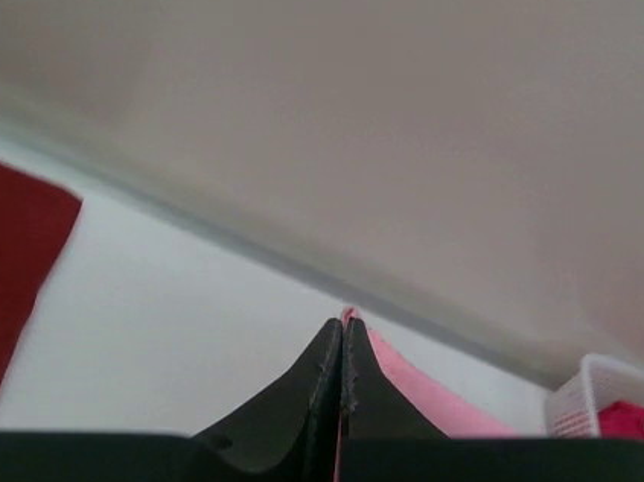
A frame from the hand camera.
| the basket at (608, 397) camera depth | 87.8 cm |
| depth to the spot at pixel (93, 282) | 60.2 cm |
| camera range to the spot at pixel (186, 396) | 59.8 cm |
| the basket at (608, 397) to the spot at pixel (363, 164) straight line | 59.5 cm |
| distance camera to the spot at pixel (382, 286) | 74.7 cm |
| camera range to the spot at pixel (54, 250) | 58.4 cm |
